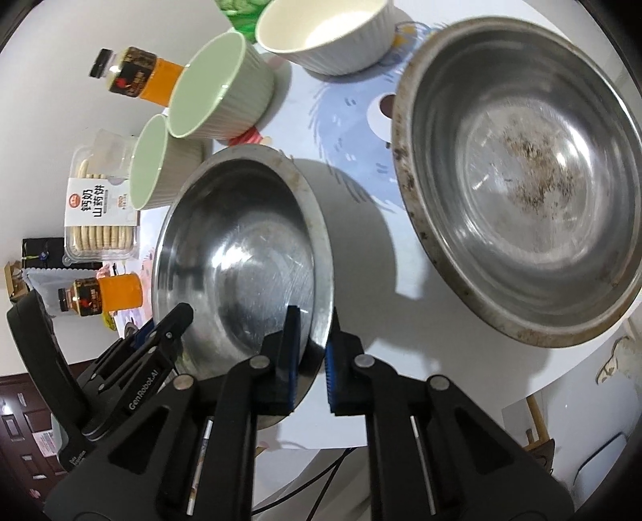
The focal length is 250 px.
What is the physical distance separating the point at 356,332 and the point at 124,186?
419 mm

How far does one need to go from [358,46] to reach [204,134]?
0.475ft

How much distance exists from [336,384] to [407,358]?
0.097m

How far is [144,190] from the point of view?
250 mm

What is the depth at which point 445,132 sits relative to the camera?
0.110 metres

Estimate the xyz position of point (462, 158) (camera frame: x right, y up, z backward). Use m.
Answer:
(0.088, 0.054, -0.116)

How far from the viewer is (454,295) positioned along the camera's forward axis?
0.427ft

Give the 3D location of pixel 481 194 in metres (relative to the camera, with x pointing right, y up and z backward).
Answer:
(0.098, 0.033, -0.114)

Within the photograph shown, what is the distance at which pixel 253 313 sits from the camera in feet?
0.557

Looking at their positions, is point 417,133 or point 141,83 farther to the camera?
point 141,83

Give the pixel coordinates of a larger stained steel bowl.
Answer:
[522,172]

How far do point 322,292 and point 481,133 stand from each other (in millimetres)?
132

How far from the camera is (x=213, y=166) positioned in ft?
0.487

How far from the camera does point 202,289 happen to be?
18.9cm

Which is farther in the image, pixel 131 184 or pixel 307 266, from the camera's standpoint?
pixel 131 184

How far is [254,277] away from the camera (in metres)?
0.173

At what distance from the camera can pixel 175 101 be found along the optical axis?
0.195 metres

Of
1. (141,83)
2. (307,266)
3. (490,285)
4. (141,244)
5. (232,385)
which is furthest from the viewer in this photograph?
(141,244)
